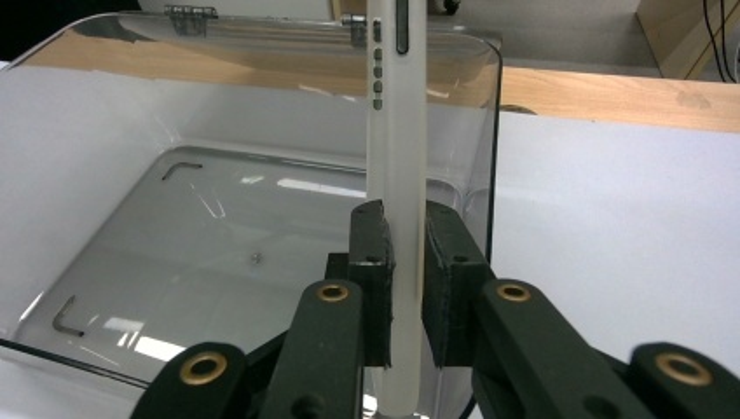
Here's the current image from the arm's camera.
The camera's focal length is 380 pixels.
[request] Judge whether the slim white teal-faced tablet @ (x=397, y=175) lies more than 40 millimetres away from the camera. (Y/N)
[reply] Y
[request] depth of the point at (x=651, y=163)
[reply] 249 millimetres
[request] How far does the camera sit from the point at (x=81, y=386)?
[reply] 181 millimetres
[request] Checking: how far is the point at (x=173, y=343) from the slim white teal-faced tablet @ (x=397, y=175)?
[reply] 174 millimetres
[request] The point at (x=137, y=166) or the point at (x=316, y=274), farther from camera?
[reply] The point at (x=137, y=166)
[request] I wonder if the point at (x=100, y=226) is further away from the camera than the point at (x=173, y=343). (Y/N)
[reply] Y
[request] Give an estimate of the distance between the point at (x=137, y=166) and the point at (x=81, y=386).
[reply] 154 millimetres
[request] From the point at (x=100, y=226), how far is the point at (x=316, y=274)?
[reply] 150 millimetres
